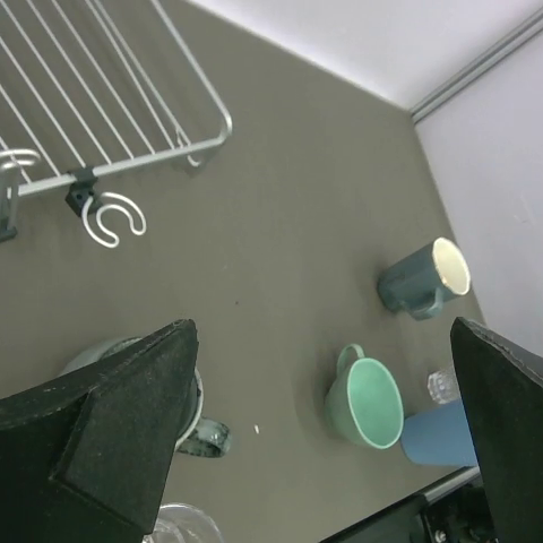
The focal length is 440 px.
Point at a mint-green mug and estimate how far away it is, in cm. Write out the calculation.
Pixel: (363, 402)
Edge pixels: (355, 443), (380, 362)
Apparent size = √((380 - 355)² + (443 - 362)²) = 85 px
Physical size ≈ 9.3 cm
Depth = focal length × physical size / apparent size = 440 × 9.3 / 85 = 48.1 cm
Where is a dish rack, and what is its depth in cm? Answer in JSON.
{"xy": [82, 62], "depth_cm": 46.1}
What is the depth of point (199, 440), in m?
0.320
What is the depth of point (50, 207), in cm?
38.5
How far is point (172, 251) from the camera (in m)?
0.450
